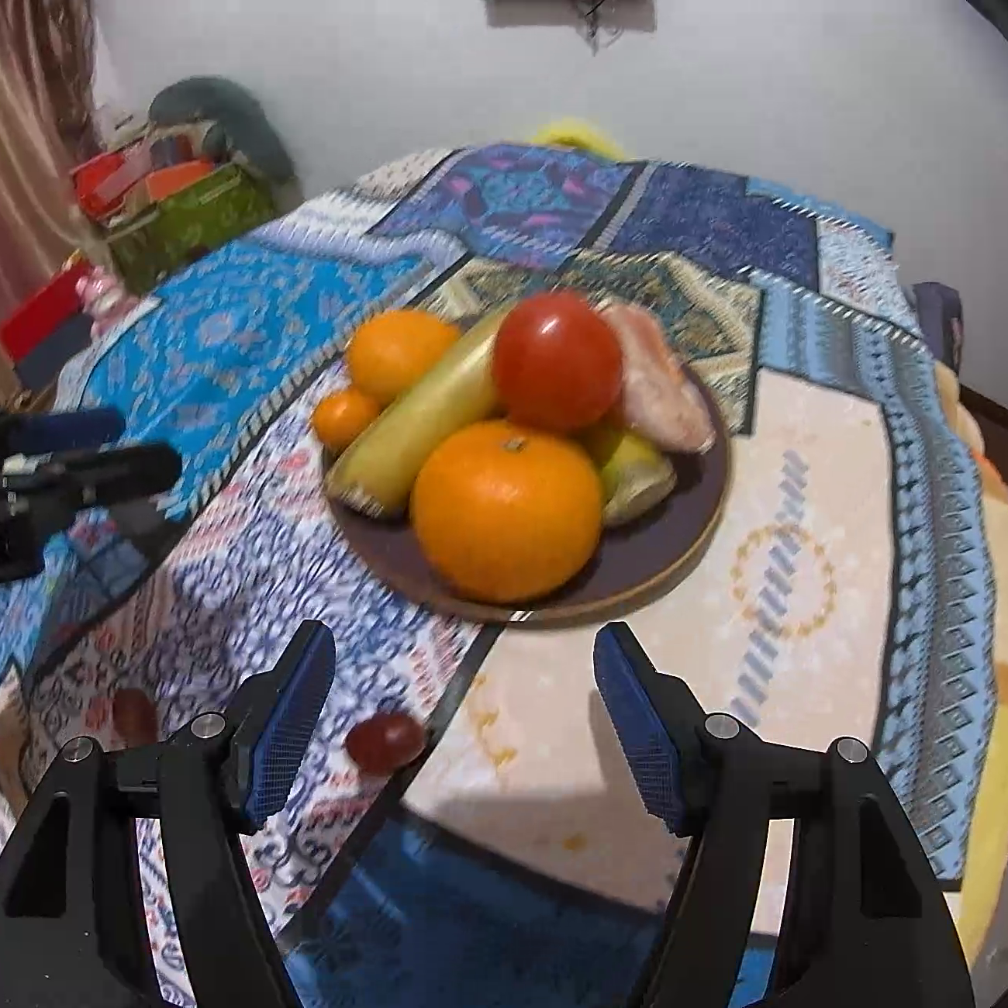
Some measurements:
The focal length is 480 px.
Input: Which is wider when you consider the real objects, the small orange near (507, 498) or the tomato near (554, 351)? Answer in JSON.
Output: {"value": "small orange"}
Input: Relative to the tomato near (554, 351), how far left/right, up/down and forward/back is the small orange near (507, 498), using the camera's directions? (in inches) Count right and up and forward as positive. Answer in JSON.
Output: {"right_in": -0.6, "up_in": -1.8, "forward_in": 0.2}
Input: The location of the tomato near (554, 351): how do I move the brown plate near (640, 557) there, using the camera's left/right, up/down and forward/back? (in inches) Count right and up and forward as positive. Answer in JSON.
Output: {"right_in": -1.6, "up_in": 2.7, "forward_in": -1.3}
